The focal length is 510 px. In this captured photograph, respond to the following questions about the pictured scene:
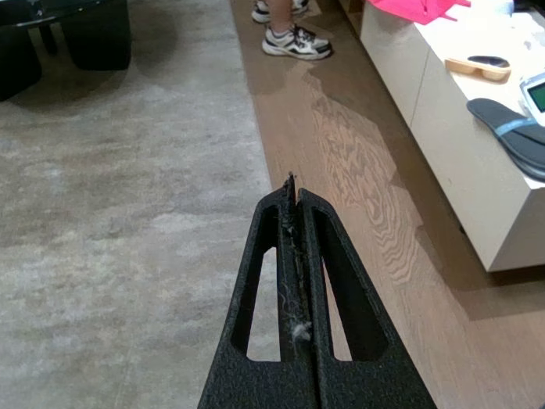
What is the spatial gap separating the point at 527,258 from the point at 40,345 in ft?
4.010

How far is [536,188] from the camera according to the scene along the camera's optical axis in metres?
1.055

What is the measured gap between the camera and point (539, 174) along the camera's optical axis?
1.061 meters

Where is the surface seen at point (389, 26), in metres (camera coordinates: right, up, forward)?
(0.382, 0.587, 1.715)

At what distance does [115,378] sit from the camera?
115.8cm

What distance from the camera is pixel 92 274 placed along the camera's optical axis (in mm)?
1364

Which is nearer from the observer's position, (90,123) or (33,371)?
(33,371)

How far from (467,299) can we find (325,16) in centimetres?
153.4

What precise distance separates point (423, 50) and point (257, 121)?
61.9 cm

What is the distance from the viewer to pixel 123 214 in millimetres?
1516

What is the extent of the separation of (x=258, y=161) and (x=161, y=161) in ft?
1.061

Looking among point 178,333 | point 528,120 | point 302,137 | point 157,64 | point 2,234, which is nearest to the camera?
point 528,120

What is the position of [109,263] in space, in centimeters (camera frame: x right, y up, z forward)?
(-46.1, -16.8, 138.7)

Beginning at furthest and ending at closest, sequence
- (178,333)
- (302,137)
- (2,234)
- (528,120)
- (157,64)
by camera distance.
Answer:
(157,64)
(302,137)
(2,234)
(178,333)
(528,120)

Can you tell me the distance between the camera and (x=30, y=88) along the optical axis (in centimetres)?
196.1

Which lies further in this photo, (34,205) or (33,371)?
(34,205)

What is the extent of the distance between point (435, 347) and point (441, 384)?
0.095m

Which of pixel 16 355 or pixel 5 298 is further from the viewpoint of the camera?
pixel 5 298

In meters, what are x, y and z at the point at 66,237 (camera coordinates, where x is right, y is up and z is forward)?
(-0.612, -0.098, 1.450)

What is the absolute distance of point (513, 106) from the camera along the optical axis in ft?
4.021

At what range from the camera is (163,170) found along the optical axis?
1654 millimetres

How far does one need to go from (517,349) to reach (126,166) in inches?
49.56

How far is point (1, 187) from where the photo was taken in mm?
1586
